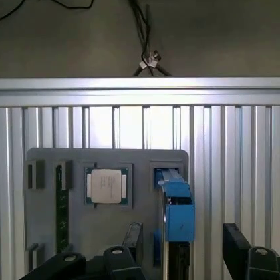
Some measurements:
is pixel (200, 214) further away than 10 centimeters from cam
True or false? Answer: True
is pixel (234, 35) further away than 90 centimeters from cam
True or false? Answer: True
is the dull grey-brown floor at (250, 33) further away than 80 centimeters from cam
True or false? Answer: True
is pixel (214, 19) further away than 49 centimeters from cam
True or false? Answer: True
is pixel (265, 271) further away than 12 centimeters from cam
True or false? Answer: False
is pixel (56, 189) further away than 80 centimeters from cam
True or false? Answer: False
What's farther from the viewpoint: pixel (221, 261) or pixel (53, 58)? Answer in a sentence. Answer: Looking at pixel (221, 261) and pixel (53, 58), the one further back is pixel (53, 58).
